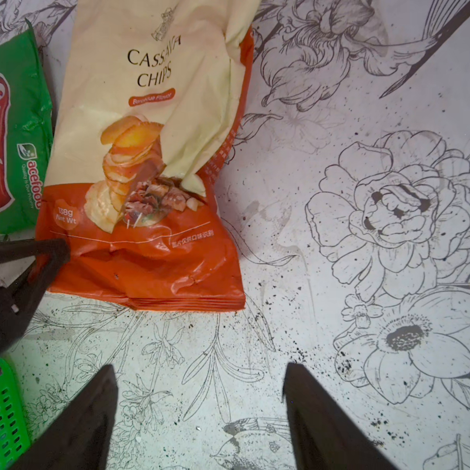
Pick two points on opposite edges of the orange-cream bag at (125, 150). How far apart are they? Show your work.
Physical size ≈ 14.8 cm
Opposite edges: (52, 147), (226, 156)
Size in the image = sqrt((226 - 52)^2 + (156 - 147)^2) = 174 px
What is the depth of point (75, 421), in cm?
6.9
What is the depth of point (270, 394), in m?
0.208
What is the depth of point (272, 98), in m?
0.208
